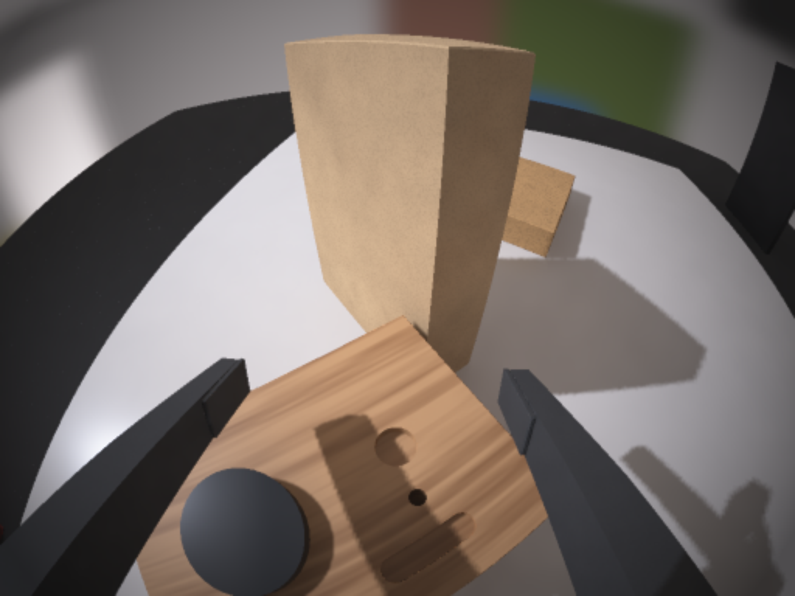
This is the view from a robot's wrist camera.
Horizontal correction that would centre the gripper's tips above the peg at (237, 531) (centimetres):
7.4 cm
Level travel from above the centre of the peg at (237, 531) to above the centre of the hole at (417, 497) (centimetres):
7.0 cm
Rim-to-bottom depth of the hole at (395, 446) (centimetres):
0.6 cm
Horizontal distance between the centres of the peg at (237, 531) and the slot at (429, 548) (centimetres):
7.1 cm
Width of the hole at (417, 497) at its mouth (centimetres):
0.7 cm
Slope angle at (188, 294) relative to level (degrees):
0°
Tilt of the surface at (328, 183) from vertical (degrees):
0°
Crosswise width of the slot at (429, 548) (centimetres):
1.1 cm
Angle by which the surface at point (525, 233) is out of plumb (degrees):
0°
